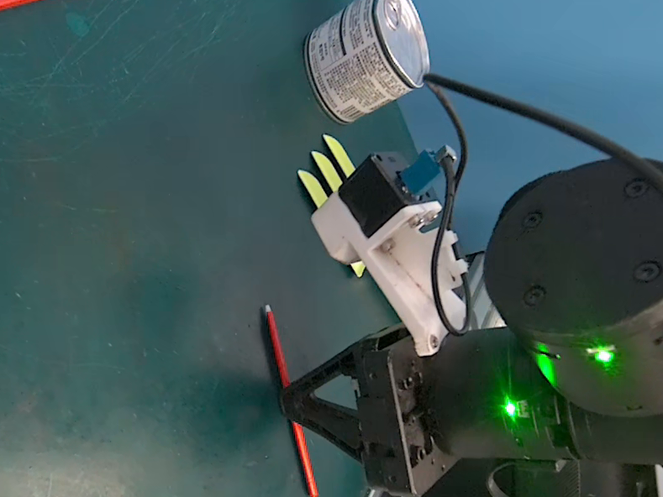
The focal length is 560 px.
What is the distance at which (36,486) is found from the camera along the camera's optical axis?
0.198m

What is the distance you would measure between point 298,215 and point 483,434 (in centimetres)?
18.5

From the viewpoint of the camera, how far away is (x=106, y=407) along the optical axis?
0.235 m

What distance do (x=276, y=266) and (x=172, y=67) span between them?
0.421 ft

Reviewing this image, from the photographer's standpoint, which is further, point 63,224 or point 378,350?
point 378,350

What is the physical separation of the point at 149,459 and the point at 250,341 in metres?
0.098

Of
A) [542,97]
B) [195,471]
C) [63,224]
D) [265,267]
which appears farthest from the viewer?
[542,97]

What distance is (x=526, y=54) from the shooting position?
58.0 centimetres

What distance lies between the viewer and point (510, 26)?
1.880 feet

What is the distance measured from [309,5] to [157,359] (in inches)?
12.57

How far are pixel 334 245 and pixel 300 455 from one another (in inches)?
4.85

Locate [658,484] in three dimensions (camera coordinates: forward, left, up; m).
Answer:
(0.341, -0.169, -0.121)

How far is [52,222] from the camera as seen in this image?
235 mm

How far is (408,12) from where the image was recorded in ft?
1.535

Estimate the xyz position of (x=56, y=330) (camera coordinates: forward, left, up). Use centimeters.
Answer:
(22.4, 11.9, -3.3)

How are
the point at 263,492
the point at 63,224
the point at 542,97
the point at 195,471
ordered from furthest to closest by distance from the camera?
the point at 542,97
the point at 263,492
the point at 195,471
the point at 63,224

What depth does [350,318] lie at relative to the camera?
423mm

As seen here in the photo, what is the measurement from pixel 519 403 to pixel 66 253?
208mm

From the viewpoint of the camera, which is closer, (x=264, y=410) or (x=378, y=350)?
(x=378, y=350)

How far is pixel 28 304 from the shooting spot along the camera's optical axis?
0.709 ft

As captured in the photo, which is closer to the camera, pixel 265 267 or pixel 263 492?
pixel 263 492

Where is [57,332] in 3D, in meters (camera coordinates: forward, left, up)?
(0.223, 0.119, -0.034)

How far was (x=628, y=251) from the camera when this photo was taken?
203 mm
